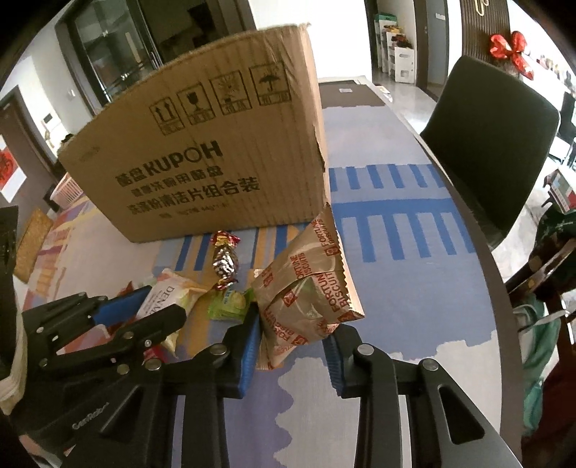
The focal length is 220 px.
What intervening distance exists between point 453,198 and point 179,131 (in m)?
0.237

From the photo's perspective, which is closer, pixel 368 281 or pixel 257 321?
pixel 257 321

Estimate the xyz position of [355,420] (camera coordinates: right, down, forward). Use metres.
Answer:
(0.039, 0.106, 0.101)

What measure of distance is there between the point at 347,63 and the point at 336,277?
1368mm

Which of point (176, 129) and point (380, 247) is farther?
point (380, 247)

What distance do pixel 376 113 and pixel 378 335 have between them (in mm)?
325

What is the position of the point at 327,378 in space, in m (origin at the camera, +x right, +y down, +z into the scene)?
(0.022, 0.081, 0.121)

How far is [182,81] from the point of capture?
8.0cm

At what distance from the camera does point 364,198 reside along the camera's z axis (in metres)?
0.193

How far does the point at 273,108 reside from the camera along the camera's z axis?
99 mm

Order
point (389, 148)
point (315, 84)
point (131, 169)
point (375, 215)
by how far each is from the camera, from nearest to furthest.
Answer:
1. point (315, 84)
2. point (131, 169)
3. point (375, 215)
4. point (389, 148)

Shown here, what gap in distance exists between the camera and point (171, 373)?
0.063 meters

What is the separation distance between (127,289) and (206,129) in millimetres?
167

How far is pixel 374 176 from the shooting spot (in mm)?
206

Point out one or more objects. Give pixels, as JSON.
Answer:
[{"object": "dark chair", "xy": [493, 143]}]

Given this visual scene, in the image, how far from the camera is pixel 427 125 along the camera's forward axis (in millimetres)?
528

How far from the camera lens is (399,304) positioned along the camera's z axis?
0.137 metres

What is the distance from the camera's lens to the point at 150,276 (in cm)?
19.1
